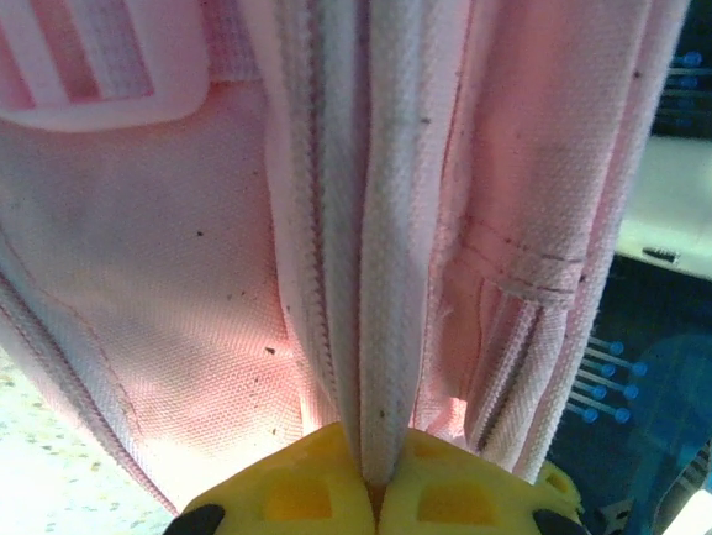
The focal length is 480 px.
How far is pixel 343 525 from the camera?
0.058 metres

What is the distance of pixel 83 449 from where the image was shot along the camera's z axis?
0.596ft

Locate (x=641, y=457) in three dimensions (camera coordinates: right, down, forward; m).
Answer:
(0.403, 0.269, 0.655)

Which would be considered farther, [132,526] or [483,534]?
[132,526]

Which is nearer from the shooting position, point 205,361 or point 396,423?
point 396,423

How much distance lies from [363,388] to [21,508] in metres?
0.169

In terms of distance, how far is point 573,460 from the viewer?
0.694 m

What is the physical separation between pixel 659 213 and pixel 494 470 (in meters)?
0.551

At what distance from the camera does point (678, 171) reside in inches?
20.35

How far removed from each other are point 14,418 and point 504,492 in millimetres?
165

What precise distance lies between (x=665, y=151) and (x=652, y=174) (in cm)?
3.1

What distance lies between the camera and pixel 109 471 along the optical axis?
0.193 meters

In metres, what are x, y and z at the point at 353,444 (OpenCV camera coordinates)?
(0.000, 0.028, 0.075)

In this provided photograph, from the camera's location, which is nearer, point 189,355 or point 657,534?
point 189,355

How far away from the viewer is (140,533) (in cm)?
21.4

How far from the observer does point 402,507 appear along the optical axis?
0.201 ft

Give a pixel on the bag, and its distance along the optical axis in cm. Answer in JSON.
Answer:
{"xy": [383, 391], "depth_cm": 7.0}

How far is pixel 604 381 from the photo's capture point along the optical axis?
0.714 m
